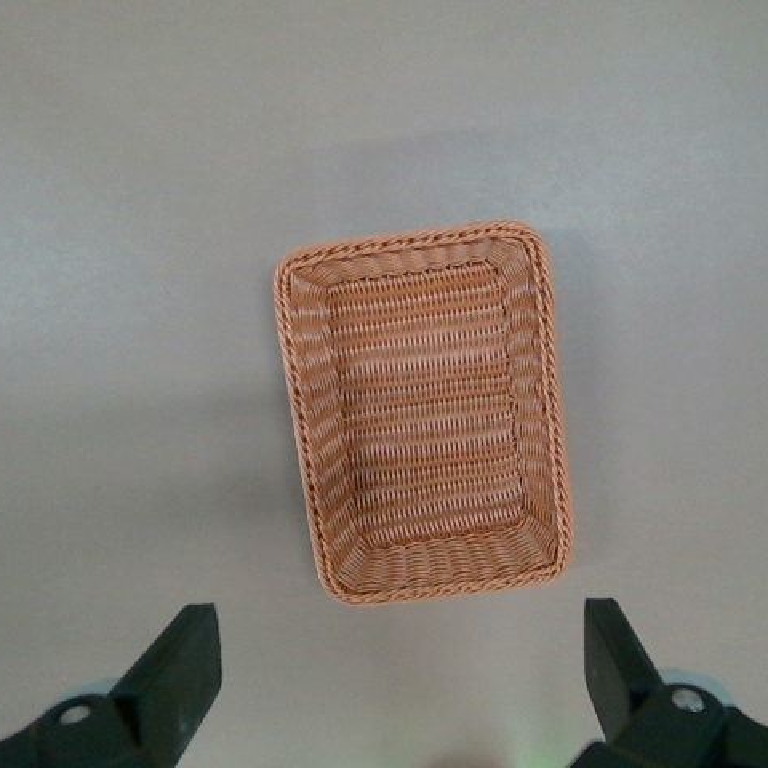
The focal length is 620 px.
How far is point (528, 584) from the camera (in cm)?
58.7
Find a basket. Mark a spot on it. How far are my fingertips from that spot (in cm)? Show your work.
Where the fingertips would meet: pixel (403, 611), depth ≈ 16.4 cm
Basket: pixel (416, 336), depth ≈ 60.4 cm
Ahead = object depth − fingertip depth = 60.4 − 16.4 = 44.0 cm
Right of the fingertips ≈ -1.6 cm
Down from the fingertips ≈ -10.8 cm
Straight-line distance = √(ahead² + right² + down²) = √(44.0² + (-1.6)² + (-10.8)²) = 45.3 cm
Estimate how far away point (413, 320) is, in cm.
60.1
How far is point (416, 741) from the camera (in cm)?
66.6
